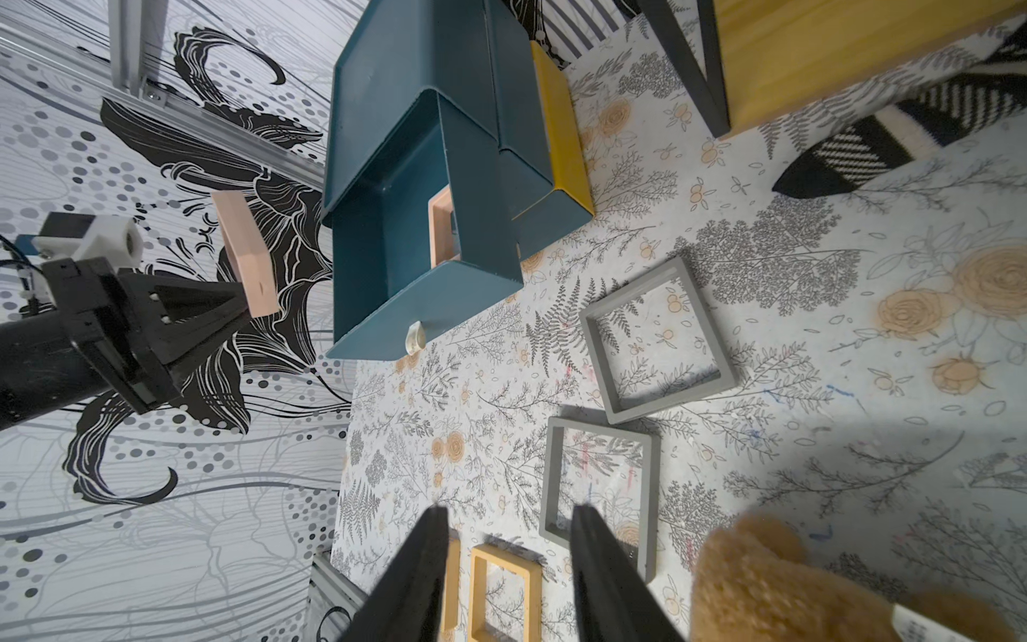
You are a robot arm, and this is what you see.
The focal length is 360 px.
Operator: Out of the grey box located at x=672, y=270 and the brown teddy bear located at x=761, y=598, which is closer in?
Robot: The brown teddy bear.
